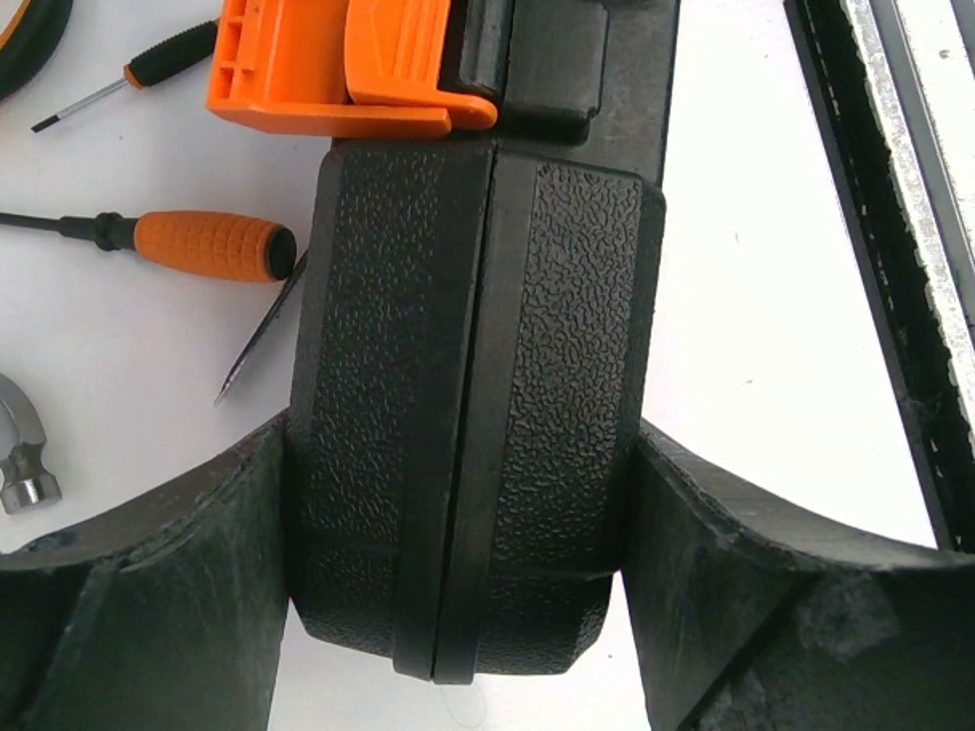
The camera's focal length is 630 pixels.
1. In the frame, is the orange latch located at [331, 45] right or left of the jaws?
left
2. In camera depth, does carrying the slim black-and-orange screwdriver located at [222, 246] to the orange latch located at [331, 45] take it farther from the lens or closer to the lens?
closer
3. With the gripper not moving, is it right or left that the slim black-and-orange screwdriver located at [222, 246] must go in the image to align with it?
right
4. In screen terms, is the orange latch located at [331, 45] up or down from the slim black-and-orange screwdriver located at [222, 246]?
up
